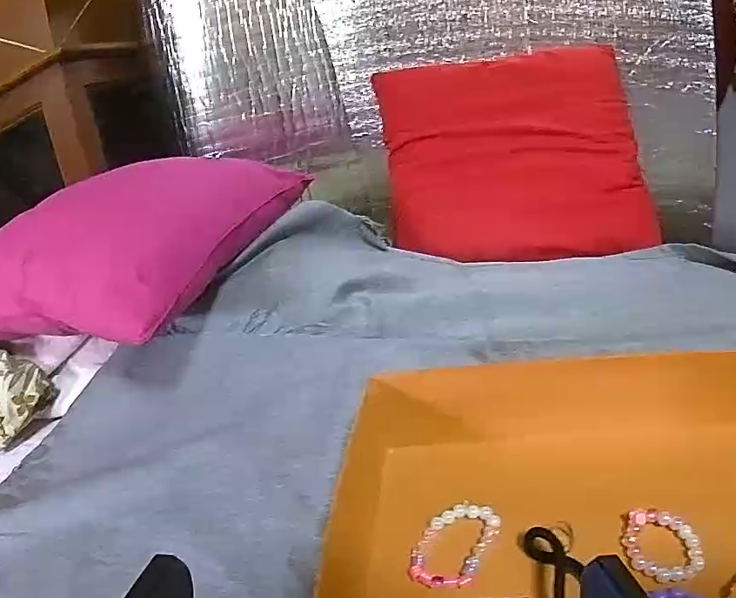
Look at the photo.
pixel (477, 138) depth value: 79 centimetres.
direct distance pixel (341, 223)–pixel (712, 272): 45 centimetres.
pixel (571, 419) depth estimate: 33 centimetres.
